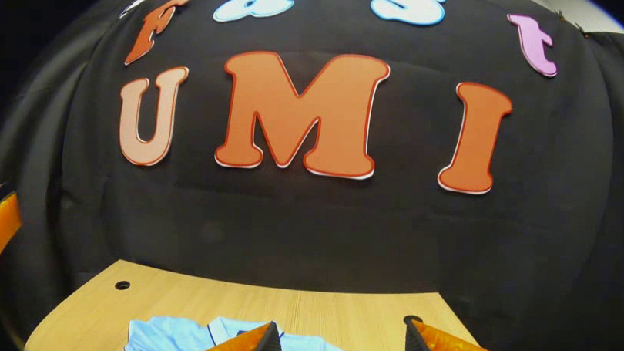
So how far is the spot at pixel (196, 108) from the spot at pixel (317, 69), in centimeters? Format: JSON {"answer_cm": 29.3}
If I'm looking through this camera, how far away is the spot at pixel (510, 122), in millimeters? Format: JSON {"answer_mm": 462}
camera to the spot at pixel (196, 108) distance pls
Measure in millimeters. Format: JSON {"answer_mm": 532}
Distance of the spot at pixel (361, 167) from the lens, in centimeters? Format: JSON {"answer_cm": 51.2}
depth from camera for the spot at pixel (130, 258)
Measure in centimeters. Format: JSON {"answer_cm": 60.6}
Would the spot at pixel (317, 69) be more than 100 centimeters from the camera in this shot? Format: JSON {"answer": false}
